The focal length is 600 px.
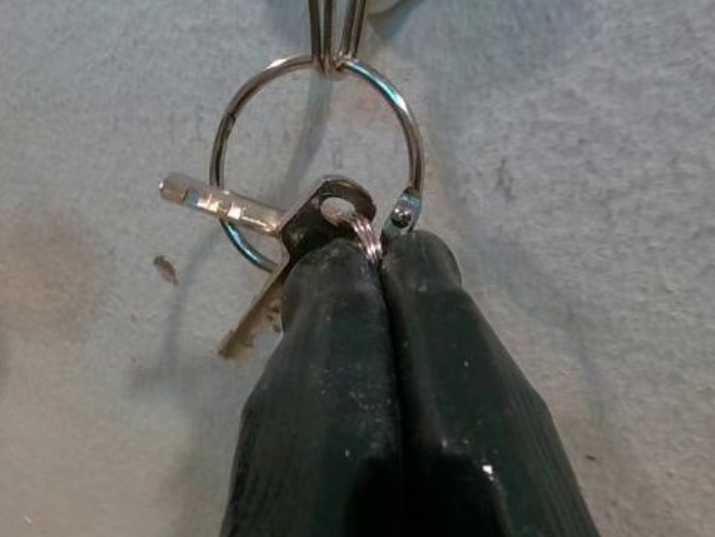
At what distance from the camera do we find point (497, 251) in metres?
0.12

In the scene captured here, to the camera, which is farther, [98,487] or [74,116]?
[98,487]

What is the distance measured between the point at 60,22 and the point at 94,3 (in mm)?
16

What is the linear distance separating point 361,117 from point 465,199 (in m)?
0.03

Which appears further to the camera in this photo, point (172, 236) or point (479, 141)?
point (172, 236)

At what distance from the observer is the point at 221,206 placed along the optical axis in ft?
0.42

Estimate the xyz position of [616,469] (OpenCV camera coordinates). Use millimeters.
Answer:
(51, 39, 122)

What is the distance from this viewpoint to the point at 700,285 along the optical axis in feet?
0.34

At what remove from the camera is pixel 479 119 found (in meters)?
0.11

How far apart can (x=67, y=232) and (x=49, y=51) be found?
5.7 cm

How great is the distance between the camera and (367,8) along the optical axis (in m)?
0.11

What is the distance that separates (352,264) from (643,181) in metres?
0.05

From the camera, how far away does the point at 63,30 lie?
163mm

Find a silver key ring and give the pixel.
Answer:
[411, 138]

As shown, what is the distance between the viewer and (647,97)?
0.10m

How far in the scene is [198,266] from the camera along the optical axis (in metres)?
0.17

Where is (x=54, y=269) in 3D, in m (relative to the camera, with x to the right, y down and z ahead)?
(-0.105, 0.000, 0.204)

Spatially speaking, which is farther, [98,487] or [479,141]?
[98,487]
